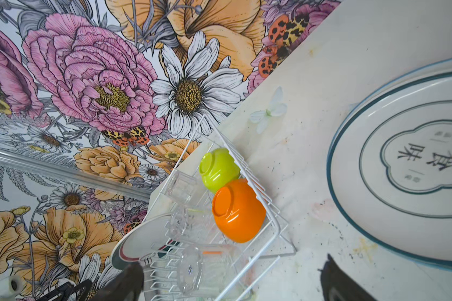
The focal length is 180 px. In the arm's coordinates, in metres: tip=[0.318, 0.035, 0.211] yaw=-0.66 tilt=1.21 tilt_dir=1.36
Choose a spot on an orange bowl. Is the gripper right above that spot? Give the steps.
Orange bowl: pixel (238, 209)
Spot straight below the gripper: (360, 278)
Offset right in the image ≈ -0.127 m
Offset up in the image ≈ 0.094 m
Image right, in the arm's axes = (cos(yaw), sin(yaw)) = (cos(-0.66), sin(-0.66)) = (0.790, -0.613)
Image up, in the arm's axes = (-sin(yaw), cos(yaw)) = (0.613, 0.790)
Move = offset right × image right + offset up × image up = -0.127 × (0.790, -0.613) + 0.094 × (0.613, 0.790) = (-0.043, 0.152) m
Target = tip + move = (0.318, 0.035) + (-0.043, 0.152) = (0.275, 0.187) m
Distance to move = √((-0.043)² + 0.152²) = 0.158 m
Lined up (within 0.02 m)? 0.158 ≥ 0.02, so no
